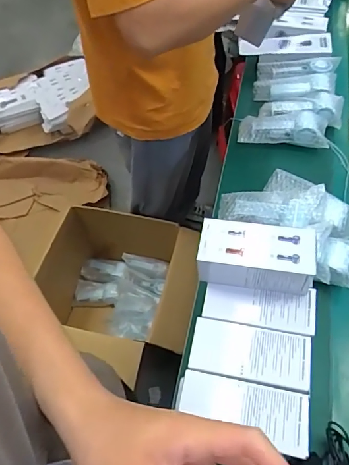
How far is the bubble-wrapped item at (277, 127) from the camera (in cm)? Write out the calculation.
Edge pixels: (239, 125), (325, 130)
Actual size ~ 21.0 cm
Apparent size = sqrt((325 - 239)**2 + (130 - 125)**2) = 86 px
Focal length ~ 390 px
Distance = focal length * actual size / apparent size = 390 * 21.0 / 86 = 95.2 cm
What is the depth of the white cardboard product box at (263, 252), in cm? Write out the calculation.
Edge pixels: (197, 249), (316, 263)
Actual size ~ 17.7 cm
Apparent size = sqrt((316 - 197)**2 + (263 - 249)**2) = 120 px
Distance = focal length * actual size / apparent size = 390 * 17.7 / 120 = 57.5 cm
